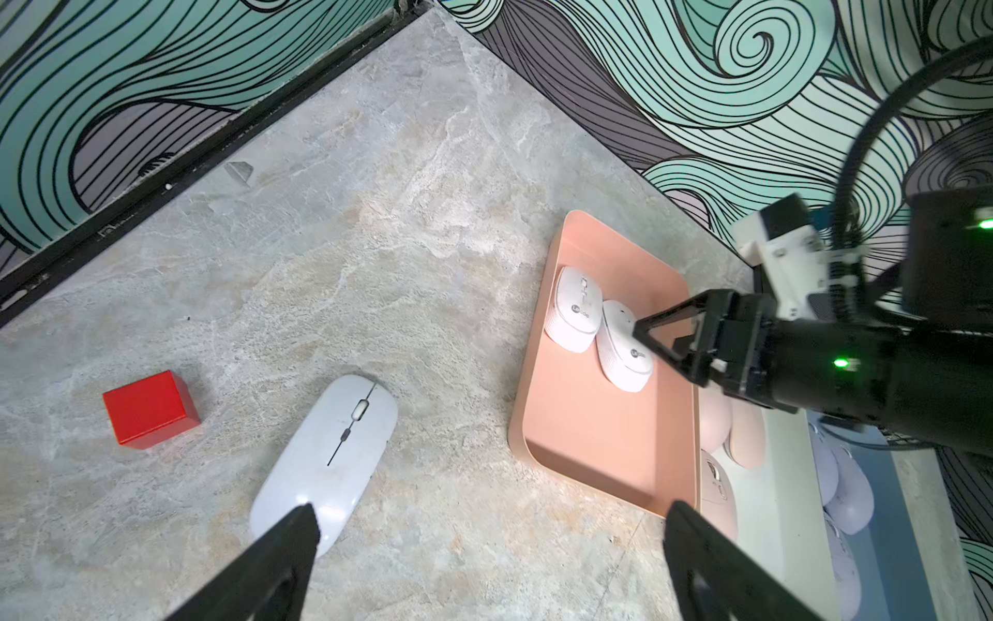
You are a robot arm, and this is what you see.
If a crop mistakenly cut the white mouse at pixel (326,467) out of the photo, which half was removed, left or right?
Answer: left
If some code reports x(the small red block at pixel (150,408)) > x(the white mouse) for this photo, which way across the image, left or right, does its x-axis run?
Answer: left
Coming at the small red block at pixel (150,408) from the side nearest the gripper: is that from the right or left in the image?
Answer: right
